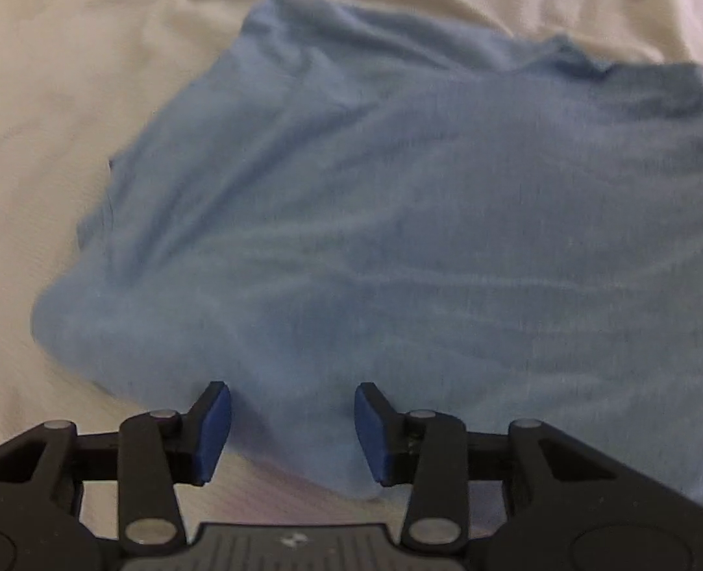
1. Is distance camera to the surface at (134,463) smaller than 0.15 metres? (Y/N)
Y
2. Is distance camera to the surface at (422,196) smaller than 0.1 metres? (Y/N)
N
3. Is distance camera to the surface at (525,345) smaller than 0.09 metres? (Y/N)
N
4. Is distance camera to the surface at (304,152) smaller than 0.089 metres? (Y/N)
N
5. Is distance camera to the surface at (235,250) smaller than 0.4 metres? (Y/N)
Y
